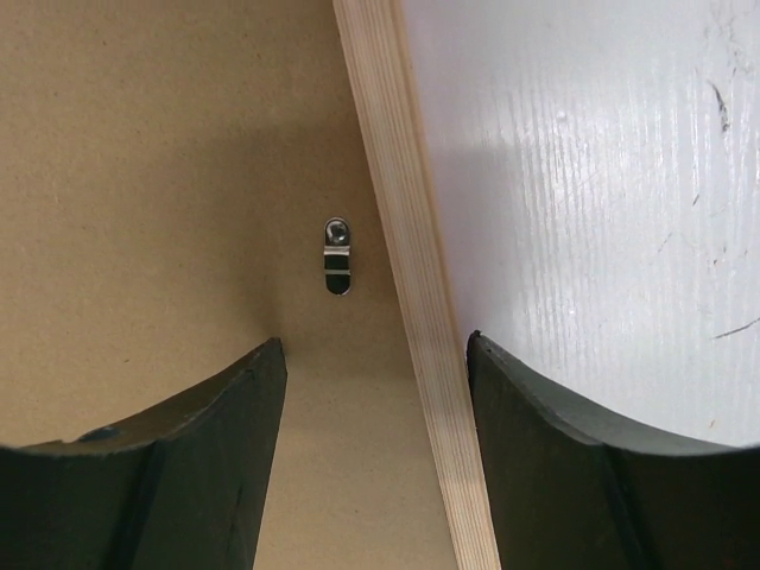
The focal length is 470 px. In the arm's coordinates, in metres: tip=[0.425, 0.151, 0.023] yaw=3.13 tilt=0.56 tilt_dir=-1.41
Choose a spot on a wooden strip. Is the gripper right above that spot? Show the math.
Wooden strip: at (371, 24)
Spot straight below the gripper: (377, 337)
Gap right in the picture ≈ 0.000 m
Gap up in the picture ≈ 0.093 m
Picture right, in the arm's axes = (cos(yaw), sin(yaw)) = (cos(3.13), sin(3.13)) = (-1.000, 0.012)
Picture up, in the arm's axes = (-sin(yaw), cos(yaw)) = (-0.012, -1.000)
Move = gap right * picture right + gap up * picture up = 0.000 * (-1.000, 0.012) + 0.093 * (-0.012, -1.000) = (-0.001, -0.093) m
Target = tip + move = (0.425, 0.151) + (-0.001, -0.093) = (0.424, 0.058) m
Length of the move = sqrt((-0.001)^2 + (-0.093)^2) = 0.093 m
Lined up (within 0.02 m)? 0.093 >= 0.02, so no
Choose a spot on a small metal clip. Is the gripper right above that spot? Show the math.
Small metal clip: at (336, 228)
Spot straight below the gripper: (377, 337)
Gap right in the picture ≈ -0.011 m
Gap up in the picture ≈ 0.037 m
Picture right, in the arm's axes = (cos(yaw), sin(yaw)) = (cos(3.13), sin(3.13)) = (-1.000, 0.012)
Picture up, in the arm's axes = (-sin(yaw), cos(yaw)) = (-0.012, -1.000)
Move = gap right * picture right + gap up * picture up = -0.011 * (-1.000, 0.012) + 0.037 * (-0.012, -1.000) = (0.011, -0.037) m
Target = tip + move = (0.425, 0.151) + (0.011, -0.037) = (0.436, 0.114) m
Length of the move = sqrt(0.011^2 + (-0.037)^2) = 0.039 m
Lined up (within 0.02 m)? 0.039 >= 0.02, so no
